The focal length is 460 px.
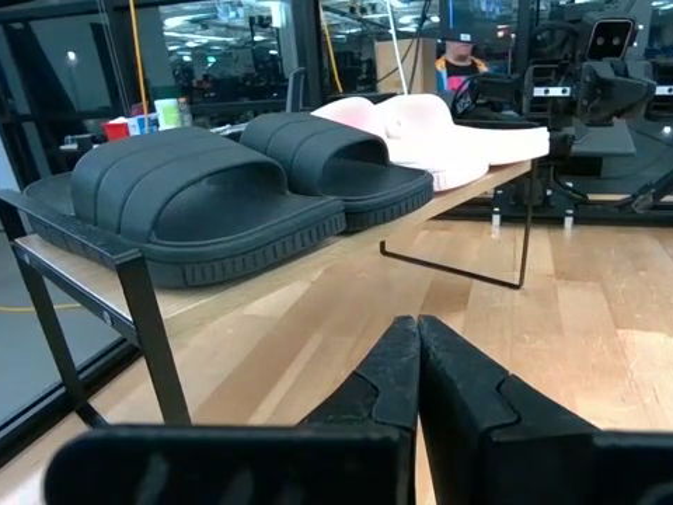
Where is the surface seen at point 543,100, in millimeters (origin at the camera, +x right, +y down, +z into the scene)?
(237, -174, 502)

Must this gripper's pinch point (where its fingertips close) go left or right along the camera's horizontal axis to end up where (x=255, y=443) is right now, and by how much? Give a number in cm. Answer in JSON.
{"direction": "left", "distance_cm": 2.5}

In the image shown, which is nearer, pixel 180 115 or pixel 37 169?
pixel 180 115

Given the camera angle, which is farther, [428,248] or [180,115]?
[180,115]

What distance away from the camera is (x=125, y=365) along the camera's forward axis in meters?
0.442

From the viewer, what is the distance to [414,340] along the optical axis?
8.8cm

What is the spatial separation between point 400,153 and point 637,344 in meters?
0.272

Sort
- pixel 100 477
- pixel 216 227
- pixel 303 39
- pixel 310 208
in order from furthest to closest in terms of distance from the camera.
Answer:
1. pixel 303 39
2. pixel 310 208
3. pixel 216 227
4. pixel 100 477

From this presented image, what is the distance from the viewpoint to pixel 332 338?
0.449 metres

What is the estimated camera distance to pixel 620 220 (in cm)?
66.0

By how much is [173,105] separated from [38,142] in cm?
320.0

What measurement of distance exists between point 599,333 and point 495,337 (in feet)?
0.318

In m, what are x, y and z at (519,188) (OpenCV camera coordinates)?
(0.296, -0.103, 0.712)

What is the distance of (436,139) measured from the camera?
1.338 feet

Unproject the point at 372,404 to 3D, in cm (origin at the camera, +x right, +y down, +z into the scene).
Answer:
(0.5, 2.1, 6.2)

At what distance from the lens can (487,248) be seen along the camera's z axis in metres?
0.623

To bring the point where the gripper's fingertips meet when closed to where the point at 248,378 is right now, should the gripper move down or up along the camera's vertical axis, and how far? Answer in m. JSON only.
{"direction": "down", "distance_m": 0.090}

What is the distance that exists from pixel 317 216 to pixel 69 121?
523.8 cm

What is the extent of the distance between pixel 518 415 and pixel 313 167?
0.787 ft

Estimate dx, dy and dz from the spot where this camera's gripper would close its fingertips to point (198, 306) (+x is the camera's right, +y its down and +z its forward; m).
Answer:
(-0.082, 0.005, 0.106)

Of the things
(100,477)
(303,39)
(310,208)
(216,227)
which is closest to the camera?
(100,477)

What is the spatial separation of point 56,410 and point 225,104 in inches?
140.16

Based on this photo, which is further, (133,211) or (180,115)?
(180,115)

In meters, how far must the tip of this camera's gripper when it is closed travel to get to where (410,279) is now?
0.453

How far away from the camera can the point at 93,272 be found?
25.5 centimetres

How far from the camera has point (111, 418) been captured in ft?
1.240

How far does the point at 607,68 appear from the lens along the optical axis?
1.563ft
